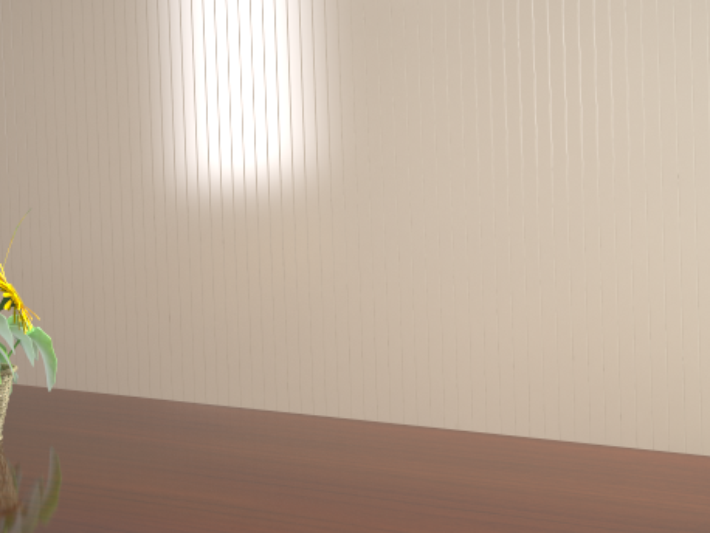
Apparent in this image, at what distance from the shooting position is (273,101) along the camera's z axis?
4688mm

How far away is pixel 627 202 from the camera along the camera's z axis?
13.3 feet

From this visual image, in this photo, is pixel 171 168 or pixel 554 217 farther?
pixel 171 168

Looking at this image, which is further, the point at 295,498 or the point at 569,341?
the point at 569,341

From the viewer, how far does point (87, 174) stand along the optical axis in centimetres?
519

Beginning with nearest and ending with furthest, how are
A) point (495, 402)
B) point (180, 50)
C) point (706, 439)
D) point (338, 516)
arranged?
point (338, 516)
point (706, 439)
point (495, 402)
point (180, 50)

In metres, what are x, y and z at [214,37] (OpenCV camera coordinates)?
(-0.49, -0.80, 4.79)

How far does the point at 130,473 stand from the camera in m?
1.52

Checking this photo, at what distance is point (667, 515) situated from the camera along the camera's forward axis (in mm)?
1277

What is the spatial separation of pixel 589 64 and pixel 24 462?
280cm

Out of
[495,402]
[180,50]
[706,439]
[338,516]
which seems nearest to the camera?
[338,516]

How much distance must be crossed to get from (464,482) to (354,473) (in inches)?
4.9

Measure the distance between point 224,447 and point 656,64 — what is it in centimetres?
266

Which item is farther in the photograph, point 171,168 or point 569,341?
point 171,168

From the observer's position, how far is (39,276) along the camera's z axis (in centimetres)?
538

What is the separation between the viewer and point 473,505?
4.40 ft

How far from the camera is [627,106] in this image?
400cm

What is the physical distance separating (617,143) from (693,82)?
11.8 inches

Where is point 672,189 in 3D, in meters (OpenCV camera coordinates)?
(0.93, -0.22, 3.96)

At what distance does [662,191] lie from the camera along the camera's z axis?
3.97 meters

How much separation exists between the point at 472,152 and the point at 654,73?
66 cm

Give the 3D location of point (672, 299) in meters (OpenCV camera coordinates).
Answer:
(0.93, 0.10, 4.00)

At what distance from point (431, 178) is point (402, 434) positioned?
2.82m
